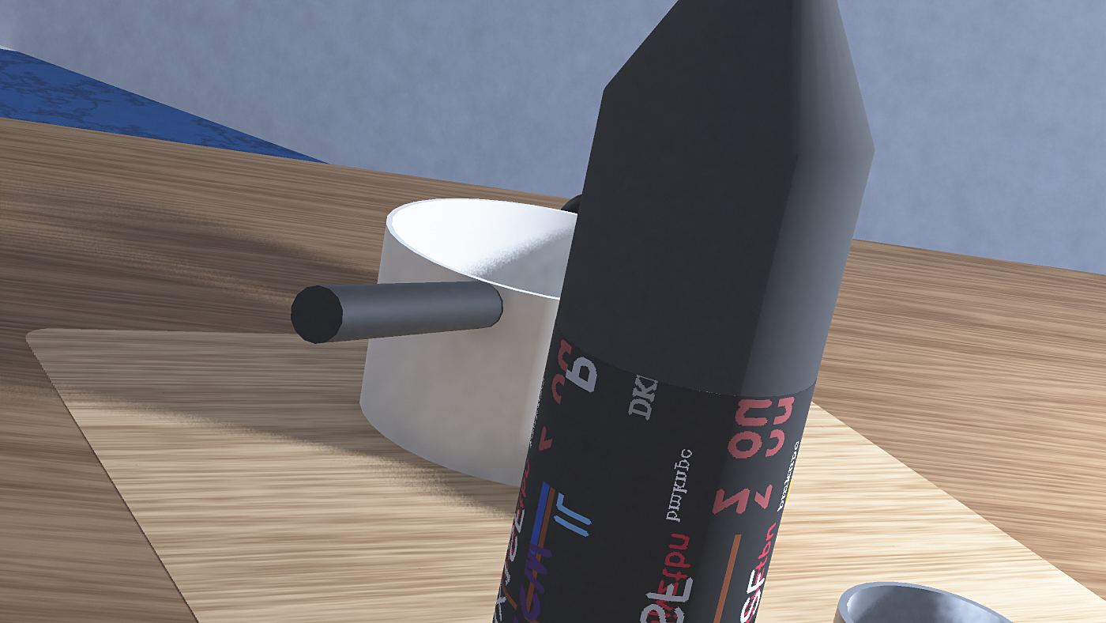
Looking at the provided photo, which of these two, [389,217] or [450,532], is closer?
[450,532]

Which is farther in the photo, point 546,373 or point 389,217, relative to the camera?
point 389,217

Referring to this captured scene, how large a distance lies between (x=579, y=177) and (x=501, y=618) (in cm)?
359.2

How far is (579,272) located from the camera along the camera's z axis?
58.2 cm

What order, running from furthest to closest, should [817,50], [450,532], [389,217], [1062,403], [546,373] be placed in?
[1062,403] > [389,217] > [450,532] > [546,373] > [817,50]

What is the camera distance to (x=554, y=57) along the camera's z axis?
4177 millimetres

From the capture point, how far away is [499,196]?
1406 mm

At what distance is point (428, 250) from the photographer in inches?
38.34

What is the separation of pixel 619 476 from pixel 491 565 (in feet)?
0.71

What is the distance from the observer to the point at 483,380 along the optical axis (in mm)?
856

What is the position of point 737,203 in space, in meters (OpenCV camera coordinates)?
(0.055, -0.032, 0.547)

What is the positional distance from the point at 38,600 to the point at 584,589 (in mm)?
219

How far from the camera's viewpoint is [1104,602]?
34.50 inches

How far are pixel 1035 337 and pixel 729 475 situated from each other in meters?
0.80

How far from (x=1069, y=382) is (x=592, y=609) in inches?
28.42

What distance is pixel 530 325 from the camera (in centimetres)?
84.4

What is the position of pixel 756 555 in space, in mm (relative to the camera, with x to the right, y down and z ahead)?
(66, 79, 599)

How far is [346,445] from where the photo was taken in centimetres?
87.5

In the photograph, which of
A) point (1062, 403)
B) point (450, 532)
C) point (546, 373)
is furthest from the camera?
point (1062, 403)

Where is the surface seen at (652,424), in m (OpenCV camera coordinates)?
(0.031, 0.035, 0.569)

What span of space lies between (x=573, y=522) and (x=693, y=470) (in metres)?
0.04

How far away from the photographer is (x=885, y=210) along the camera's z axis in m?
3.81
